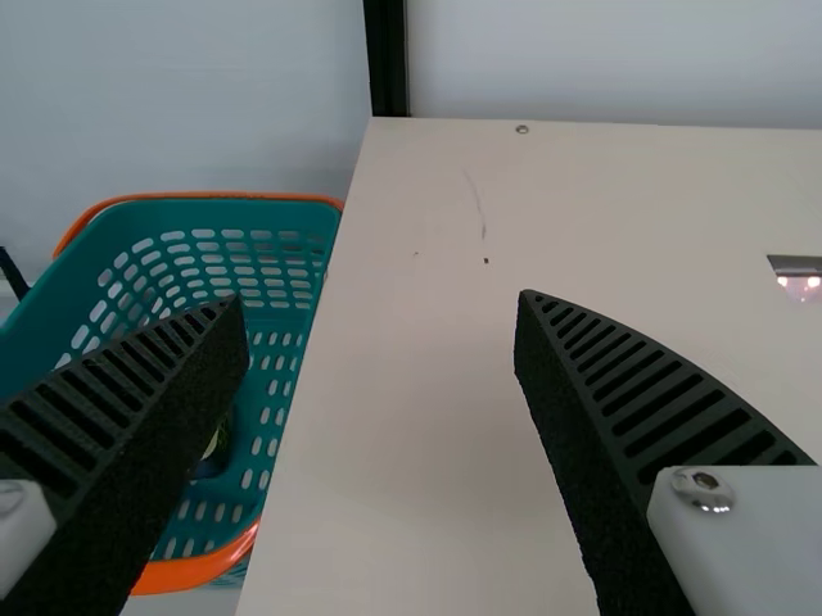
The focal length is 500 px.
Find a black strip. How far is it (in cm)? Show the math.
Position in the image: (389, 95)
Opposite edges: (369, 59), (407, 57)
Apparent span = sqrt((407 - 369)**2 + (59 - 57)**2) = 38 px
True span ~ 3.9 cm
Depth = focal length * true span / apparent span = 500 * 3.9 / 38 = 51.3 cm
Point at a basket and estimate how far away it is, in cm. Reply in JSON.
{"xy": [156, 256], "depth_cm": 57.3}
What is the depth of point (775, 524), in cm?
6.3
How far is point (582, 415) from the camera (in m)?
0.092
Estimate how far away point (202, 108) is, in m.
0.616
